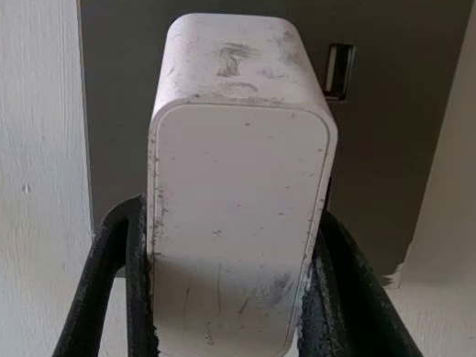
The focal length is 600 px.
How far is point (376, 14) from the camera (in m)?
0.138
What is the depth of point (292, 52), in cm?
11.5
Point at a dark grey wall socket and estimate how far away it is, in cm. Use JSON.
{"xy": [406, 90], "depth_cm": 14.7}
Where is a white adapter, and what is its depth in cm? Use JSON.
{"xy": [236, 210], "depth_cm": 10.9}
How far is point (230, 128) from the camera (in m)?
0.100
